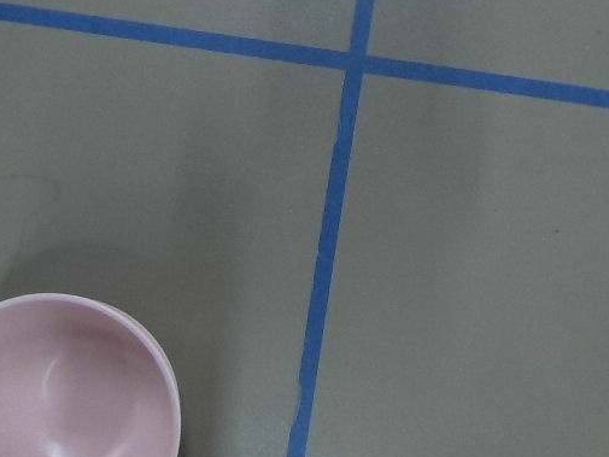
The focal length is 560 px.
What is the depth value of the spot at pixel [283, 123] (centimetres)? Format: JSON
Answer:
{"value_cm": 31.8}
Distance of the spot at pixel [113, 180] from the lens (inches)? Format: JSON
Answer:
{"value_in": 12.3}
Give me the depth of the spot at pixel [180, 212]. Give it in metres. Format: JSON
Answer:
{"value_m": 0.315}
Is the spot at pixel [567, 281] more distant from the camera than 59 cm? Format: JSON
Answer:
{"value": false}
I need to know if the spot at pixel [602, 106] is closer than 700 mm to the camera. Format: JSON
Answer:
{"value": true}
